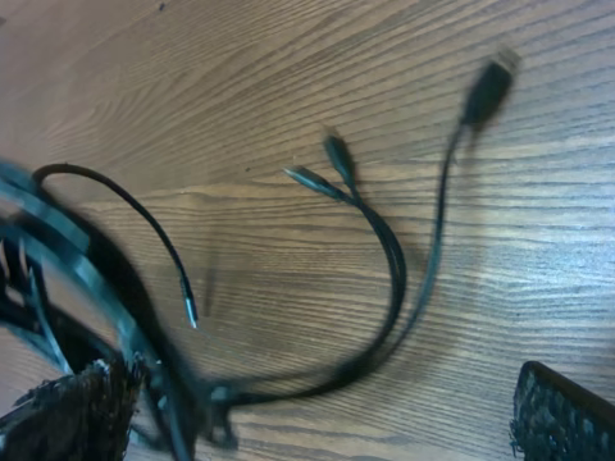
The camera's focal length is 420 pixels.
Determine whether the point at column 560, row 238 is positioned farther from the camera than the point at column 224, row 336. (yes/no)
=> no
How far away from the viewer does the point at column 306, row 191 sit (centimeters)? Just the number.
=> 30.0
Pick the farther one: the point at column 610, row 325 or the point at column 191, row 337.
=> point at column 191, row 337
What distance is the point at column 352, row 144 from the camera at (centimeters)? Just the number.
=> 28.0
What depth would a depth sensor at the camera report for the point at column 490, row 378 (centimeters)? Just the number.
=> 20.9
